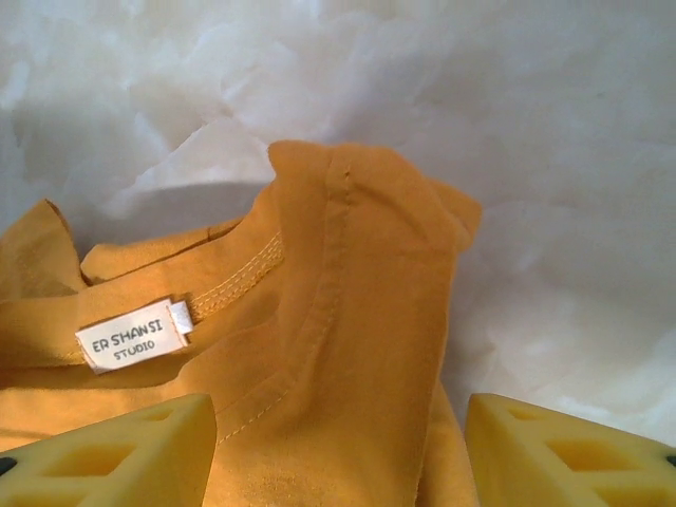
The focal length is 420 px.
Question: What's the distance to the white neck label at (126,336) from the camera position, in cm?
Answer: About 14.4cm from the camera.

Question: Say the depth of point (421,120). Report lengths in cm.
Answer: Around 13.8cm.

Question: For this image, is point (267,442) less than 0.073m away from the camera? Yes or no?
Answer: no

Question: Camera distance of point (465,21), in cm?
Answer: I'd estimate 13.3cm.

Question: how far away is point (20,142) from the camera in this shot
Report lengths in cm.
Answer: It's 20.3cm away.

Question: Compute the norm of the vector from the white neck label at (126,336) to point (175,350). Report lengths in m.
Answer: I get 0.018m.

